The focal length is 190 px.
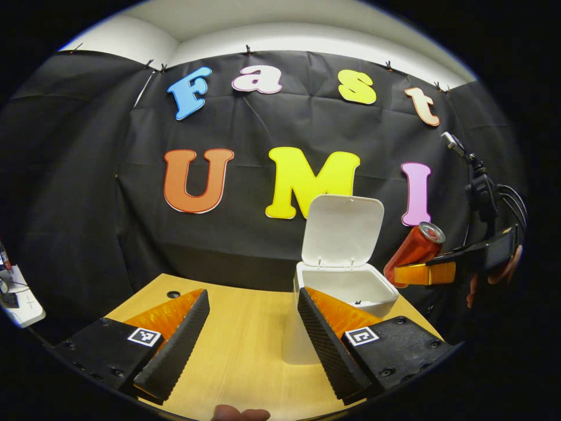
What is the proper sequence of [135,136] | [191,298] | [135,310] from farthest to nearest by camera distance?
1. [135,136]
2. [135,310]
3. [191,298]

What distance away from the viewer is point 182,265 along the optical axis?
0.663m

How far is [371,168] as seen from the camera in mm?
656

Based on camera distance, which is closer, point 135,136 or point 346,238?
point 346,238

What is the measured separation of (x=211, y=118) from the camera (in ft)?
2.050

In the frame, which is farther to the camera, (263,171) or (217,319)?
(263,171)

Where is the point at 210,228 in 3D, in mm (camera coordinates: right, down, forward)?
(-262, 79, 653)

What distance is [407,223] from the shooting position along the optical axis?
64.4 cm

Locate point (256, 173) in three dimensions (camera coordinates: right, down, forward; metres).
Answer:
(-0.086, -0.151, 0.657)

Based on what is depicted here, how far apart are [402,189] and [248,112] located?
28.09 inches

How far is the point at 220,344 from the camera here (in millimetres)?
354

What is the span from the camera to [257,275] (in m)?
0.671

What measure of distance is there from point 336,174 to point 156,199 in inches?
27.85

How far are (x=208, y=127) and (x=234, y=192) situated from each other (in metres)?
0.326

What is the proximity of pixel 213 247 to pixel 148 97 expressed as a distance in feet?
2.697

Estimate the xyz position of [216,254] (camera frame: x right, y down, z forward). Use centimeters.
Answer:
(-24.1, 19.0, 65.8)

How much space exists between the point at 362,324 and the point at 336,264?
36.4 cm

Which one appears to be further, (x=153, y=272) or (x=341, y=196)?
(x=153, y=272)

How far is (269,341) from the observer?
398 millimetres

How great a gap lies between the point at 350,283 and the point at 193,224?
0.582m

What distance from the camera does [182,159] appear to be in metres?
0.626

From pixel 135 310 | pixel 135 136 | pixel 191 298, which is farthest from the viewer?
pixel 135 136

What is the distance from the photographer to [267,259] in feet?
2.174
